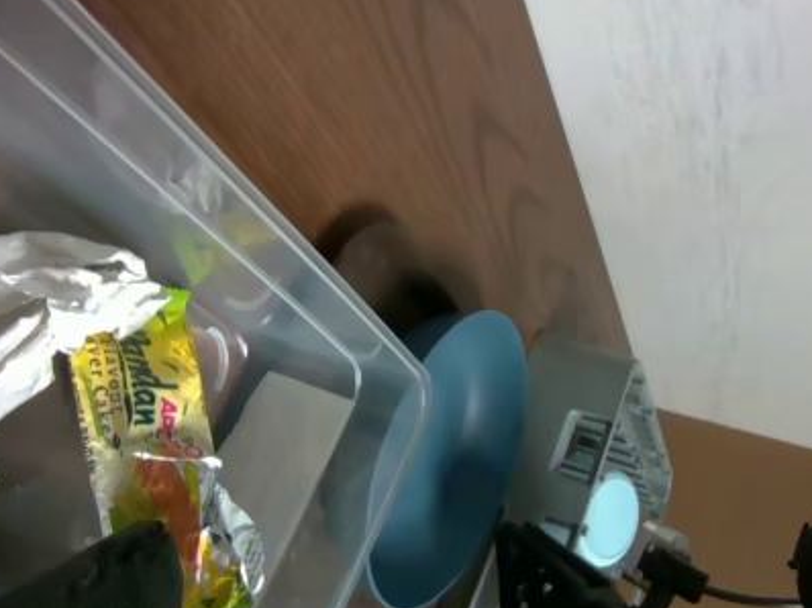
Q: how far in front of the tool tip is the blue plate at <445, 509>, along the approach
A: About 31.7 cm along the axis.
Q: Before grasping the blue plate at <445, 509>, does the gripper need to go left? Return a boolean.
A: True
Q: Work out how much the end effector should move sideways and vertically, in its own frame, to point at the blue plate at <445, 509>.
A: Go 2.9 cm to the left and 27.9 cm down.
